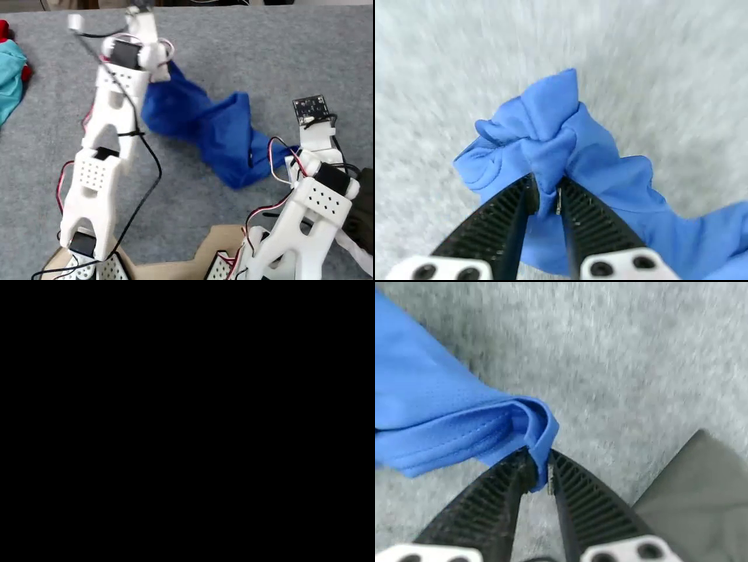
1. Is the dark grey cloth located at 713,485 less than 58cm away from where the picture was taken? Yes or no?
yes
2. Check which of the spot at 568,442 and the spot at 450,541 is farther from the camera.
spot at 568,442
3. How far away does the spot at 678,532 sit from the point where this was shot? [cm]
22.6
4. Please compute the straight-line distance between the spot at 448,347 and the dark grey cloth located at 713,485. [cm]
21.9
5. Depth to the spot at 495,490, please. [cm]
10.4
6. Taking 40cm as the threshold, is the spot at 413,488 beyond it from the camera? Yes or no?
no
